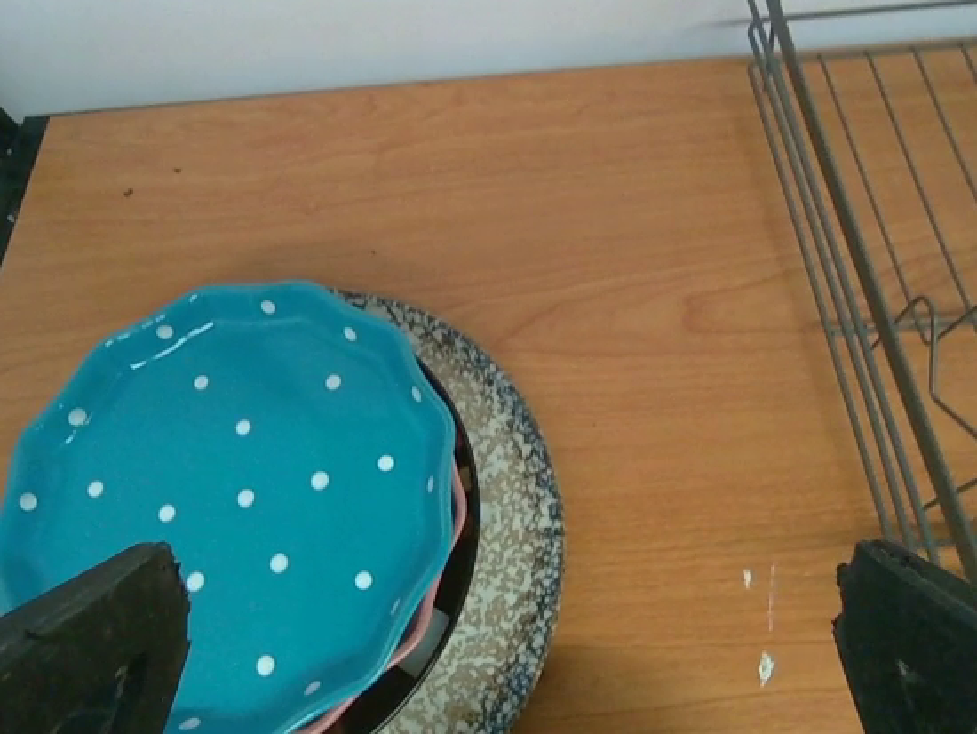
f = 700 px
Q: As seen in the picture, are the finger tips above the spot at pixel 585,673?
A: yes
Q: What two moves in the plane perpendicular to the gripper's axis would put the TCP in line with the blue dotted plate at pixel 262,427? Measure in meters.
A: left: 0.110; down: 0.099
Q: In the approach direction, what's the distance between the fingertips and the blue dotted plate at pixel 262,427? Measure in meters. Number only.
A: 0.193
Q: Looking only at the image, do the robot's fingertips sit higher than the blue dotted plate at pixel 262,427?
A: no
